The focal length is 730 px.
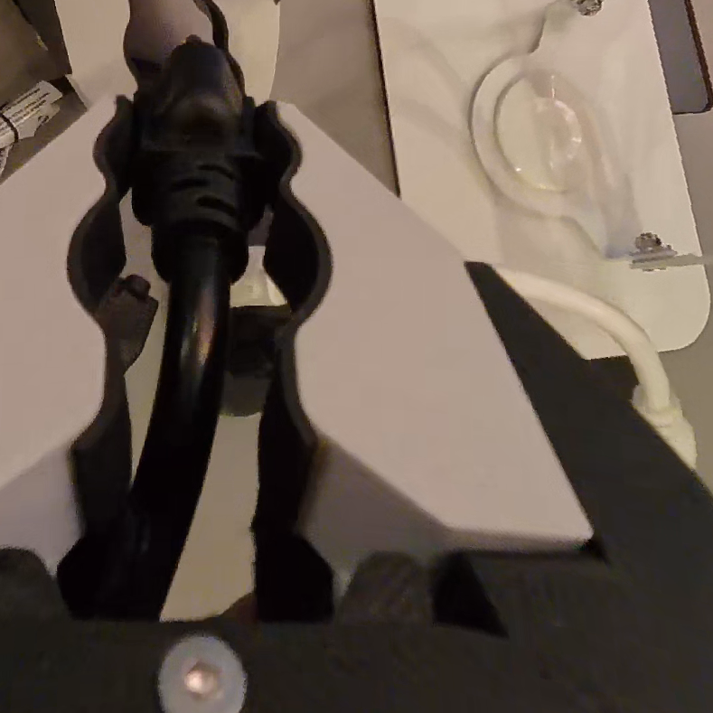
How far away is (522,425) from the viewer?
0.267 feet

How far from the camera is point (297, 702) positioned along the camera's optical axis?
5.6cm

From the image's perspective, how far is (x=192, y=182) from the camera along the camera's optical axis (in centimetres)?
10.7

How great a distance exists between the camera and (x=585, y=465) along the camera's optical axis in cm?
7.9

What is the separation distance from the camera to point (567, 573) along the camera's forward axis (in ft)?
0.234

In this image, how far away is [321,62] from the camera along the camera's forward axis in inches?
13.45

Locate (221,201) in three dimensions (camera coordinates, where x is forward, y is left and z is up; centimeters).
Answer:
(10.6, 2.1, 2.4)

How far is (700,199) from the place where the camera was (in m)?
0.435

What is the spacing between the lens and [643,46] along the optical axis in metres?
0.415

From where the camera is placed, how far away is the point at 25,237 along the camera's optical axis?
88 millimetres
